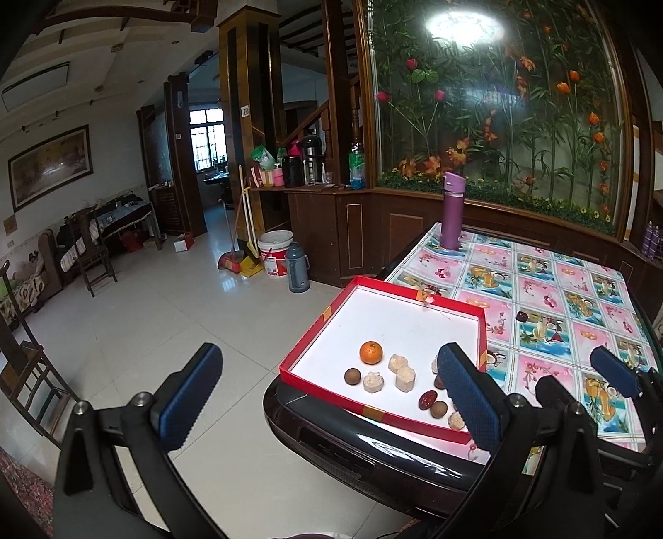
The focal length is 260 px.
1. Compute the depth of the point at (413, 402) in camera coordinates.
About 28.1 cm
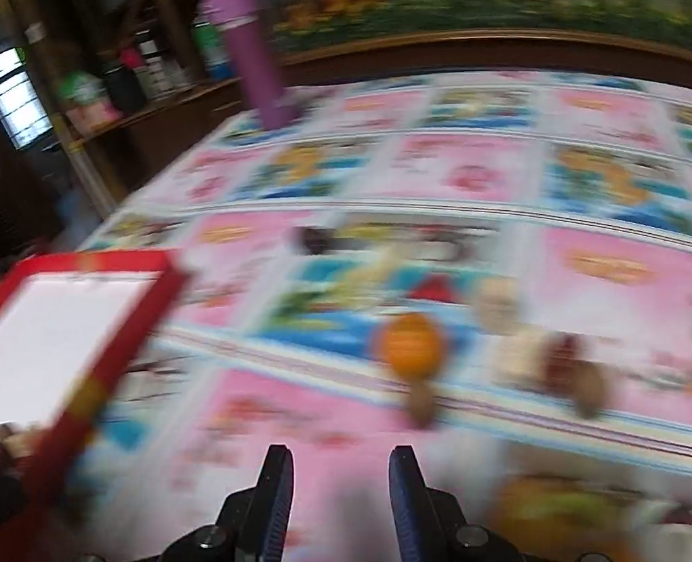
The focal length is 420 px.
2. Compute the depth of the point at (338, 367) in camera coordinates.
About 20.1 cm
